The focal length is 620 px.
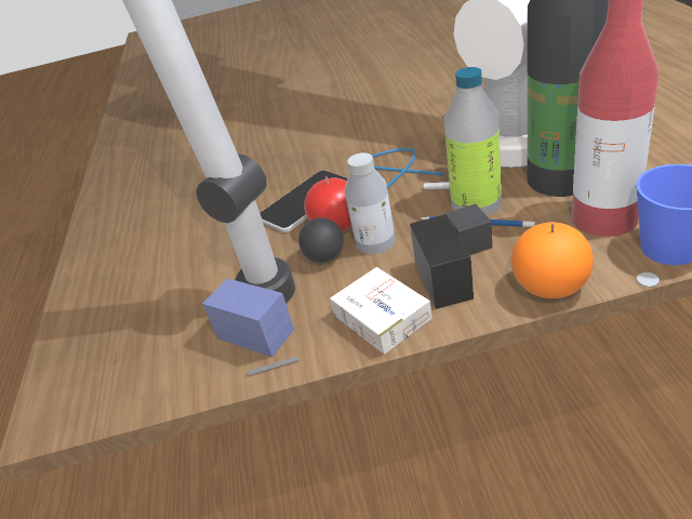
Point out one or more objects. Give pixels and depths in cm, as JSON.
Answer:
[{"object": "bottle", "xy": [369, 205], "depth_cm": 73.3}, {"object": "ball", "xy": [320, 240], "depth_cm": 74.5}, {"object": "block", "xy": [442, 261], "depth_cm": 64.7}]

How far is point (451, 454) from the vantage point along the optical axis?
4.999 ft

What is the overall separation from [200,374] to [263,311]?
103 millimetres

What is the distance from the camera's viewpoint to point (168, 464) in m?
1.654

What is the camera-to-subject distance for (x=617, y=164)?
0.664m

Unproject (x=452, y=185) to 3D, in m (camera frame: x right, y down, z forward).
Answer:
(0.137, -0.095, 0.792)

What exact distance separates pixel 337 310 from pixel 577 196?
1.024 ft

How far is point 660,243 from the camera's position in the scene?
65.6cm

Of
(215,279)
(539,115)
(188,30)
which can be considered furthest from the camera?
(188,30)

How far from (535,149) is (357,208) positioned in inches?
9.63

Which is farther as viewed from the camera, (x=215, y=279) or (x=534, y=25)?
(x=215, y=279)

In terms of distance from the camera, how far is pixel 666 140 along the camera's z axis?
33.81 inches

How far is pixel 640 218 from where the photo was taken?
666 millimetres

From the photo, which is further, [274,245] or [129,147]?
[129,147]

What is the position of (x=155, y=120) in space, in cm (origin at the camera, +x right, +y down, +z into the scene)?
(-38.5, -28.1, 124.4)

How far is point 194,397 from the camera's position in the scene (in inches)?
25.42

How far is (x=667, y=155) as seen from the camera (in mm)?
830

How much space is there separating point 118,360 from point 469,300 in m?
0.407
